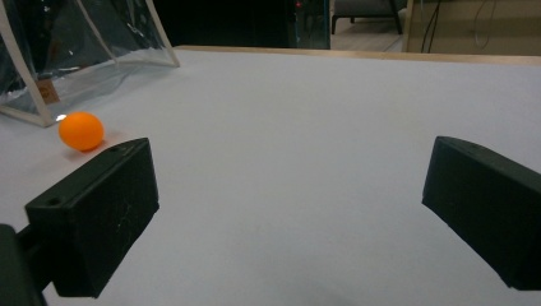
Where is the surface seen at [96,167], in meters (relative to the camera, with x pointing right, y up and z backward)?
(-0.044, -0.004, -0.069)

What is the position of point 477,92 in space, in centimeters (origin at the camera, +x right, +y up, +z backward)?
(22.0, 6.5, -29.0)

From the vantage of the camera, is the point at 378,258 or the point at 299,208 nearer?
the point at 378,258

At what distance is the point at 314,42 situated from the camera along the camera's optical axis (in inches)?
86.29

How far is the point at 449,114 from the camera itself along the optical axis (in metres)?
0.263

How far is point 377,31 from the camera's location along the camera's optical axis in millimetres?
3499

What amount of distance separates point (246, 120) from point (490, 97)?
0.251 metres

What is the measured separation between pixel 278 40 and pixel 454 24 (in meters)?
0.873

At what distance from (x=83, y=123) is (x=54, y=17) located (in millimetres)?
331

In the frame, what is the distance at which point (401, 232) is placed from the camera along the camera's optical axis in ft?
0.531

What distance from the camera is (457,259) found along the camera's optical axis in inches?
5.71

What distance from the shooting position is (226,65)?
1.573ft

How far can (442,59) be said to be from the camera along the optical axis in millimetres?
428

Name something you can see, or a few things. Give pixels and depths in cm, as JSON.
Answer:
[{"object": "ball", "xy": [81, 130], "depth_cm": 27.9}]

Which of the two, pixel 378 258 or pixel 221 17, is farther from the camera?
pixel 221 17

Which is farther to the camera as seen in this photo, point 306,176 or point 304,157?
point 304,157

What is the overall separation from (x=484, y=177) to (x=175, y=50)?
2.194ft

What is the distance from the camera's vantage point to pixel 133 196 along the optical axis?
3.00 inches
